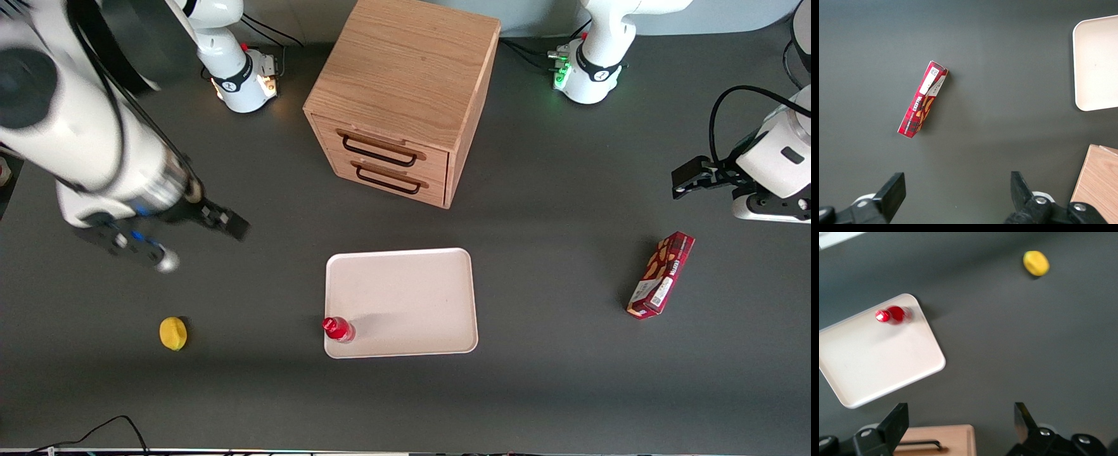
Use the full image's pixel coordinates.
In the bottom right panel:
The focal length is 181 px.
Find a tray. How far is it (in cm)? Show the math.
Location: (880, 358)
Opposite edges: (823, 375), (930, 328)
Size in the image = sqrt((930 - 823)^2 + (375 - 328)^2) = 117 px
Physical size ≈ 37.3 cm
Depth = focal length * physical size / size in the image = 181 * 37.3 / 117 = 57.7 cm
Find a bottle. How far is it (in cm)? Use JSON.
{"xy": [893, 316], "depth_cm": 43.0}
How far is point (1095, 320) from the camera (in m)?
0.62
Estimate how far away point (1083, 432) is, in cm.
68.9
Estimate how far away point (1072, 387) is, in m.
0.66
